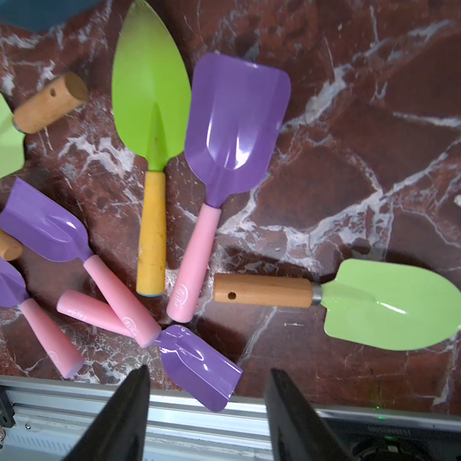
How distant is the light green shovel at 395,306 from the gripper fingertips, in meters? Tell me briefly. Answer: Approximately 0.187 metres.
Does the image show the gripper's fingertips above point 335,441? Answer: Yes.
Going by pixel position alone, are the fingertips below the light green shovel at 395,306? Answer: Yes.
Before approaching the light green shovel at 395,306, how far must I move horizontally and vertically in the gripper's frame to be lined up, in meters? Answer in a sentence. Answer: Move 0.149 metres right and 0.054 metres down.
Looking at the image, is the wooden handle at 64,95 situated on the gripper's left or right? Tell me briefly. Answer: From what I can see, left.
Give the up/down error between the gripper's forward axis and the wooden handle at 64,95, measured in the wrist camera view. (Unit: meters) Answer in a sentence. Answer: Move 0.087 metres up.
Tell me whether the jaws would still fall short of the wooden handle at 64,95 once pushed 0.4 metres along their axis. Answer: no
